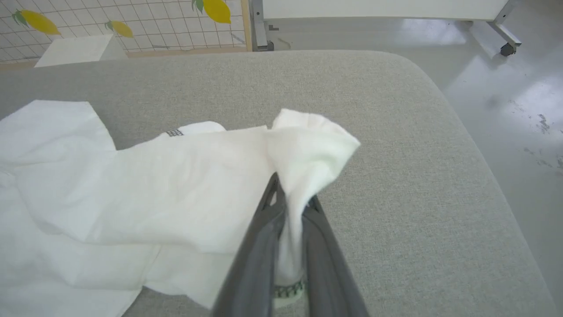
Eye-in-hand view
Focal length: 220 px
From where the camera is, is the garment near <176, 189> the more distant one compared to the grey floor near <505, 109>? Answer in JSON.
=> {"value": false}
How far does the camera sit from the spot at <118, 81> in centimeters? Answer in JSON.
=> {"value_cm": 29.1}
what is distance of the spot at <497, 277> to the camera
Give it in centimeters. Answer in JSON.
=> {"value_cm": 20.3}
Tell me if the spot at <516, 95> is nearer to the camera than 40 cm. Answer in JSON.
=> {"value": false}
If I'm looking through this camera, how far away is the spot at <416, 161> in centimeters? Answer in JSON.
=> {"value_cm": 26.3}
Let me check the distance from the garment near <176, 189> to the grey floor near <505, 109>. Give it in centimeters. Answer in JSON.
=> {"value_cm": 118.4}
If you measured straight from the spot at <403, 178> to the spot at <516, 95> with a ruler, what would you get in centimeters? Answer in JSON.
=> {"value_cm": 107.4}
